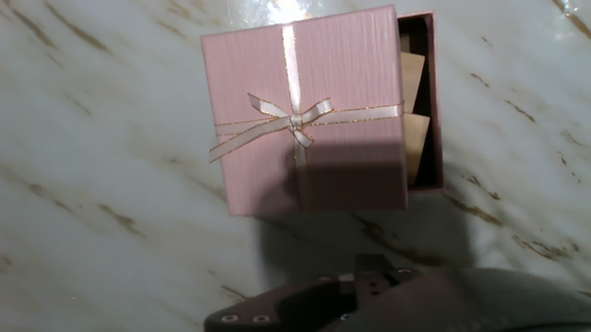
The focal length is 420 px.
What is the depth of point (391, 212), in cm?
43.0
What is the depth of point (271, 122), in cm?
32.7
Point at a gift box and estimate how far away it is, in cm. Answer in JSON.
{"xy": [305, 75], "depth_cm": 31.6}
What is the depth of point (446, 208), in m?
0.429
